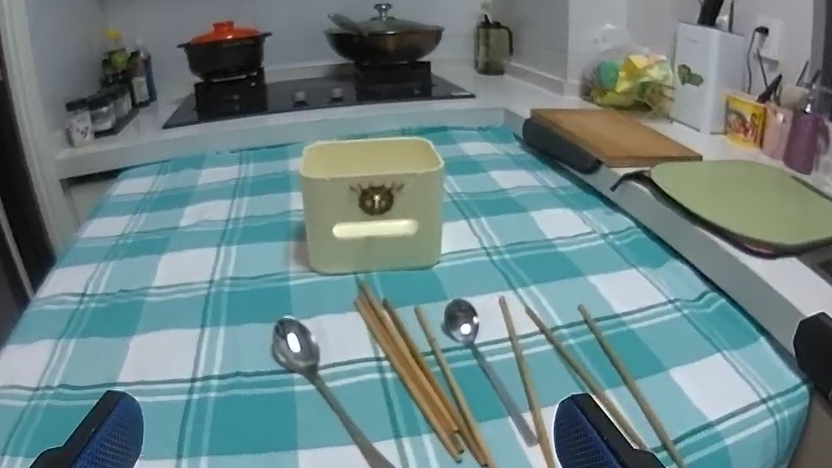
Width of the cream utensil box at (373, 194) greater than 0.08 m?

yes

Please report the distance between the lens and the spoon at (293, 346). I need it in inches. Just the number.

17.5

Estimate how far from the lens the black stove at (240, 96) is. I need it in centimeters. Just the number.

120.1

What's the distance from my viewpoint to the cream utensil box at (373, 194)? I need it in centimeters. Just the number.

53.1

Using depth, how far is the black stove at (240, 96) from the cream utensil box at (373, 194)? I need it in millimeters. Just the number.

809

